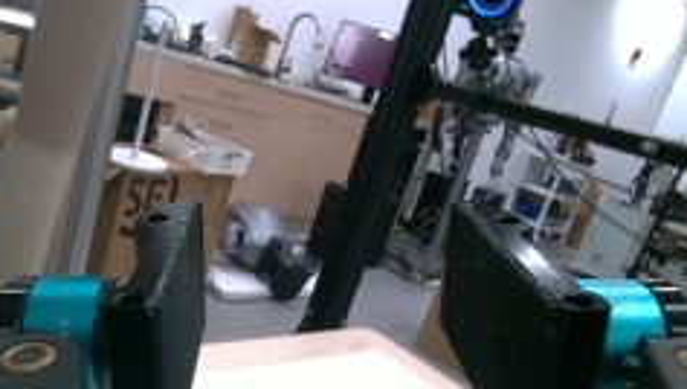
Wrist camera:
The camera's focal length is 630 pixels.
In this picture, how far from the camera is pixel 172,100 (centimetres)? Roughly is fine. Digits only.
292
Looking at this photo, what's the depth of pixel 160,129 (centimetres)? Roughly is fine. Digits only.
213
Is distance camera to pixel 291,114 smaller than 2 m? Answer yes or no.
No.
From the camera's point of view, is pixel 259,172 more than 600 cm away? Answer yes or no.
No.
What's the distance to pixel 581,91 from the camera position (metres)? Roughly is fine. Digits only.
5.95
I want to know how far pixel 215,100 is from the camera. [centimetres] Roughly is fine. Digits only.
308
